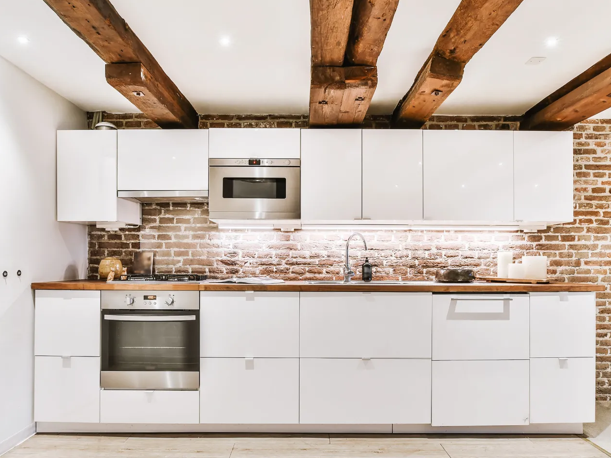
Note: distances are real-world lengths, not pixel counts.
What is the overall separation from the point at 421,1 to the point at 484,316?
189cm

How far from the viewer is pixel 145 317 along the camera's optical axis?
9.12ft

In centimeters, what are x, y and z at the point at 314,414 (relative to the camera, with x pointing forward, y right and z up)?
(269, 6, -122)

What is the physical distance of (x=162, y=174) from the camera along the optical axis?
3.19 meters

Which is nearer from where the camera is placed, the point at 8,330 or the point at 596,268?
the point at 8,330

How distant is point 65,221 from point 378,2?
2.67 metres

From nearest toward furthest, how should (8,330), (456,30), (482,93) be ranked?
(456,30) < (8,330) < (482,93)

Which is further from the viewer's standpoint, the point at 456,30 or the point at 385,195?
the point at 385,195

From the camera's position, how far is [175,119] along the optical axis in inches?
124

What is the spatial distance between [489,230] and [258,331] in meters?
2.08

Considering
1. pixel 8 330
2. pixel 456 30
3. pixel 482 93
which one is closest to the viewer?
pixel 456 30

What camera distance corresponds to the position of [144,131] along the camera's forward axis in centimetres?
322

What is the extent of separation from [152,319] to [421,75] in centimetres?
231

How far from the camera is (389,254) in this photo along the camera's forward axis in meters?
3.46

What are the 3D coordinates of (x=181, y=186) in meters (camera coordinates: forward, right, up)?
(3.20, -0.92, 0.31)

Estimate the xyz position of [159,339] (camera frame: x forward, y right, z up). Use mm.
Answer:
(2777, -967, -741)

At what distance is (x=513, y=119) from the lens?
3.55m

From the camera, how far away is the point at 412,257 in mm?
3456

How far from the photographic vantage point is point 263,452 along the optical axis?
2488 mm

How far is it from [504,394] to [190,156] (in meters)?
2.76

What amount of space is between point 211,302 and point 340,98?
154 centimetres

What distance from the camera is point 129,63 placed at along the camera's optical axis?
2.40 meters
